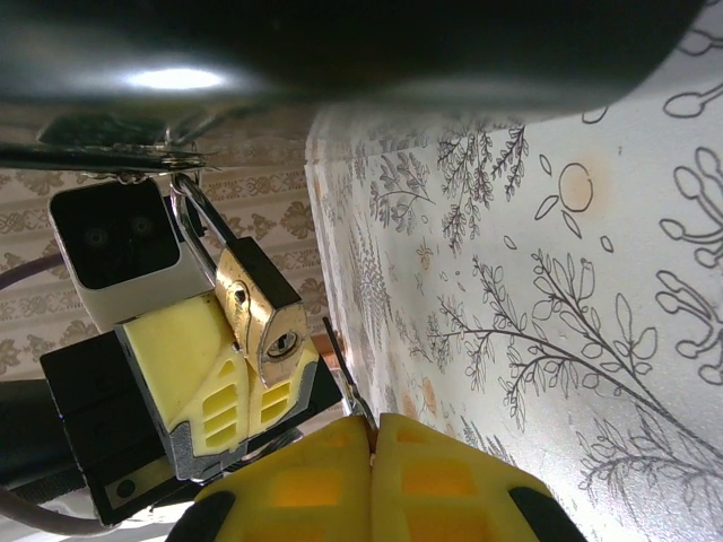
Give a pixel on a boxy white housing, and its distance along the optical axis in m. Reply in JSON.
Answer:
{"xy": [119, 254], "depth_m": 0.183}

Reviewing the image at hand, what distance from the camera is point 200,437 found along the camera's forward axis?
0.14 meters

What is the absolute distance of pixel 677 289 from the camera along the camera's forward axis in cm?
6.0

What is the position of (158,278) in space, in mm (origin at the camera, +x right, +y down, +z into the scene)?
(-90, 3, 192)

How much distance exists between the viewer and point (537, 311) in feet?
0.32

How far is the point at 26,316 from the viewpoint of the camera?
745mm

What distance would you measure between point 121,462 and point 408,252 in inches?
5.51

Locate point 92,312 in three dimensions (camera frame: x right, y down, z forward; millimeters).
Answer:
(-113, 17, 181)

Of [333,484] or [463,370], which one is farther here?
[463,370]

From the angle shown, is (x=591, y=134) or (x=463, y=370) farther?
(x=463, y=370)

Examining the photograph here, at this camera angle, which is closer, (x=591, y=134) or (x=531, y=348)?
(x=591, y=134)

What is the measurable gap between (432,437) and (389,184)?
14.4cm

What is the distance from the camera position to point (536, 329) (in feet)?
0.33

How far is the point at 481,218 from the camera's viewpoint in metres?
0.12

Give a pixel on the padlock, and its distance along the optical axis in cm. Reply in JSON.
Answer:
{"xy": [258, 306], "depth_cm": 10.1}

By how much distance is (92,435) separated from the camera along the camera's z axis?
159 millimetres

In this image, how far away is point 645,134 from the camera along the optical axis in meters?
0.06

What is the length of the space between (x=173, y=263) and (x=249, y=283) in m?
0.11

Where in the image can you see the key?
[341, 357]

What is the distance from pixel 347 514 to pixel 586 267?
0.187 feet

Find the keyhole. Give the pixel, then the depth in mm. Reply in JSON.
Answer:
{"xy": [279, 342], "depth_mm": 107}
